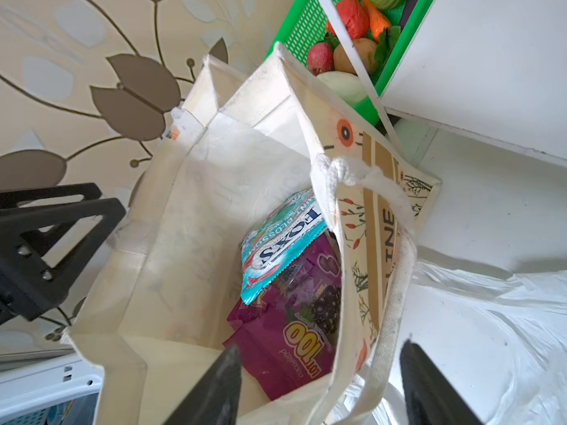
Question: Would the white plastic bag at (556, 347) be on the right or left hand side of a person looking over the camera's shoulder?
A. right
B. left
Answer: A

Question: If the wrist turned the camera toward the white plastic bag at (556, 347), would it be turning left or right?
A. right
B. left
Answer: A

